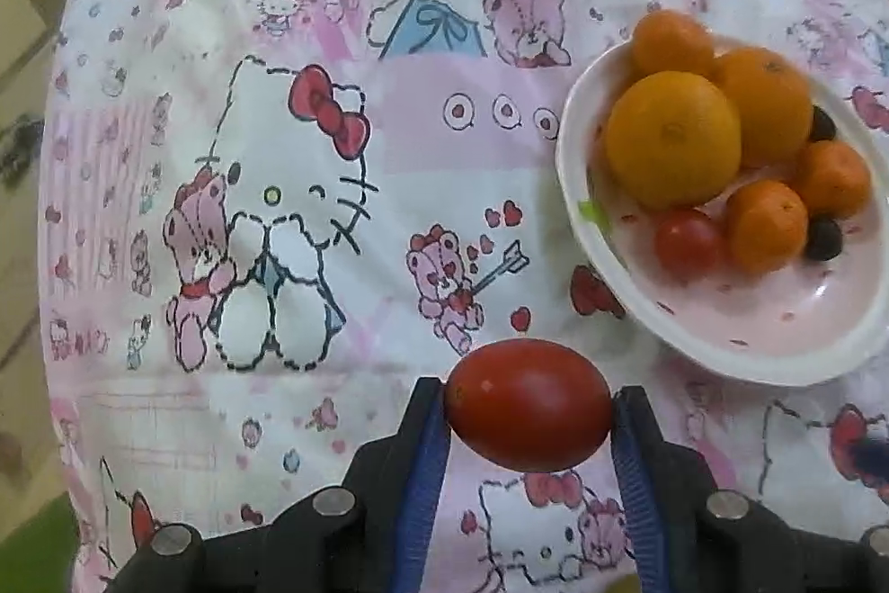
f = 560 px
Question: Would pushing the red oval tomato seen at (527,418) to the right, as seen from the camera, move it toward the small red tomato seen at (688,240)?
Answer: yes

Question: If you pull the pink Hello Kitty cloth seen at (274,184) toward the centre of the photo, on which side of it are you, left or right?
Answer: right

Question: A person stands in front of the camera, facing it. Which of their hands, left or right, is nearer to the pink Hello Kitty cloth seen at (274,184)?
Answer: right

